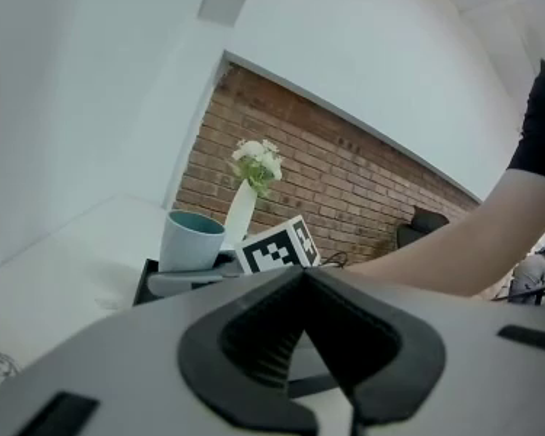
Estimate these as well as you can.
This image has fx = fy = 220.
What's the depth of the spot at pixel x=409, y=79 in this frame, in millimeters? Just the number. 971
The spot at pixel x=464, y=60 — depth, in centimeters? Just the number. 110.5
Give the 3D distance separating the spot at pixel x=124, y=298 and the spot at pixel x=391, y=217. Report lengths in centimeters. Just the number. 146.2
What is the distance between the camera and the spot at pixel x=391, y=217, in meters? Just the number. 1.355
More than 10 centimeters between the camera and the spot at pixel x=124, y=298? Yep.
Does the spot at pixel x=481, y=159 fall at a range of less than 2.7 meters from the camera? Yep.
